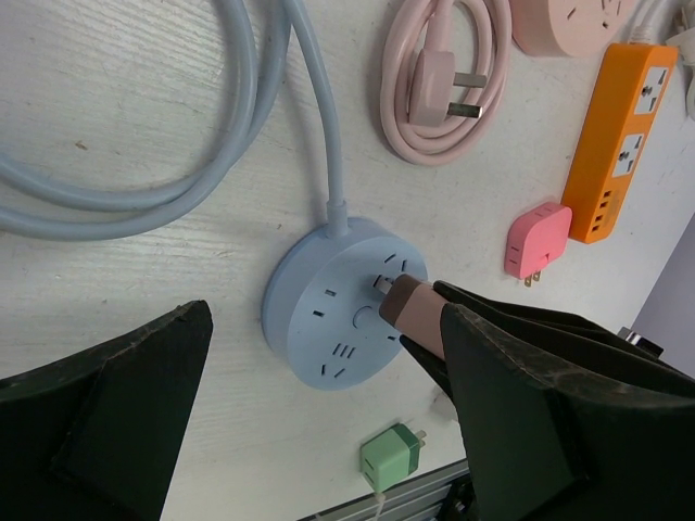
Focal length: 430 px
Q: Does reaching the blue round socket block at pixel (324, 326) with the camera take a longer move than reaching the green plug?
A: No.
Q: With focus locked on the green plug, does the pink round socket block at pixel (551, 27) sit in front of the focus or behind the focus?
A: In front of the focus.
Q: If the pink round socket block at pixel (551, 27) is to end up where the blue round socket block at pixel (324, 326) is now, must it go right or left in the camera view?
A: Left.
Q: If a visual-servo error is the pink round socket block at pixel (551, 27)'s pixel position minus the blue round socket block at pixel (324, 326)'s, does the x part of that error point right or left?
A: Right.
